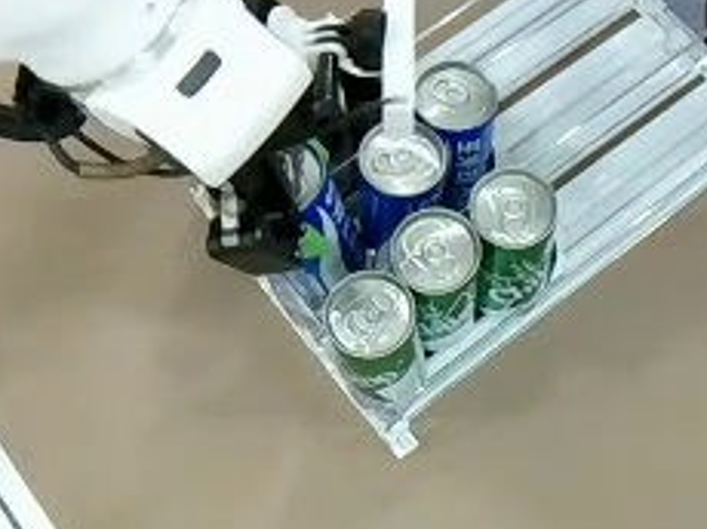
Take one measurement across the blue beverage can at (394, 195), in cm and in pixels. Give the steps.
True span ≈ 4.6 cm
Endpoints: (361, 195), (438, 195)
Span in pixels = 438 - 361 = 77 px
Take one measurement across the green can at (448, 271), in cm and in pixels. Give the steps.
True span ≈ 4.4 cm
Endpoints: (408, 289), (479, 258)
Span in pixels = √((479 - 408)² + (289 - 258)²) = 77 px
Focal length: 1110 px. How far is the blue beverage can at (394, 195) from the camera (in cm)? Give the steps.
Distance = focal length · true span / span in pixels = 1110 · 4.6 / 77 = 66.3 cm
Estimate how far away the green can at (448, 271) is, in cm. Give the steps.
Distance = focal length · true span / span in pixels = 1110 · 4.4 / 77 = 63.4 cm
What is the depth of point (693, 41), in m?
0.824
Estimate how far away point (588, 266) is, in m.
0.768
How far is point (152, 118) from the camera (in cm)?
43.4
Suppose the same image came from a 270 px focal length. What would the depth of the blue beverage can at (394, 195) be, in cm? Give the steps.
Distance = focal length · true span / span in pixels = 270 · 4.6 / 77 = 16.1 cm
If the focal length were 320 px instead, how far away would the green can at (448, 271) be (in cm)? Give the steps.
Distance = focal length · true span / span in pixels = 320 · 4.4 / 77 = 18.3 cm
